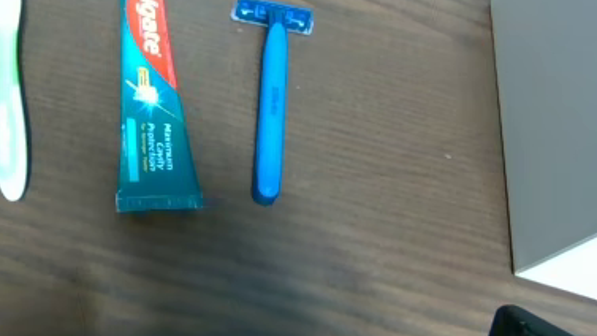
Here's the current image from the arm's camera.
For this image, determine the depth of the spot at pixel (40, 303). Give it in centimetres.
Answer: 17.2 centimetres.
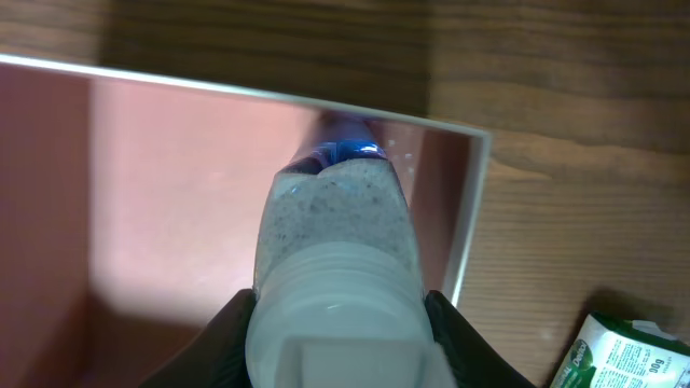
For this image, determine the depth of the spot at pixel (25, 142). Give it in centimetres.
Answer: 15.6 centimetres.
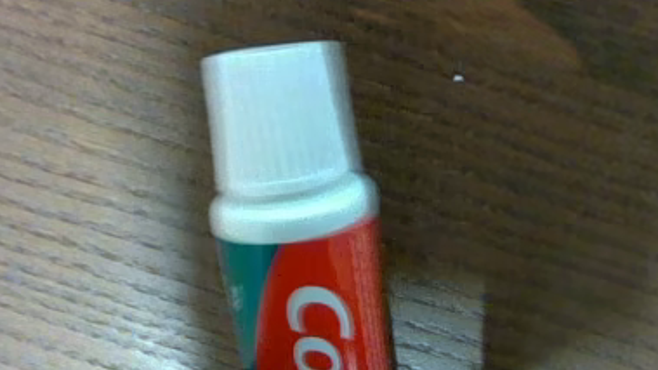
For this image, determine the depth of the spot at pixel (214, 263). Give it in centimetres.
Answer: 9.5 centimetres.
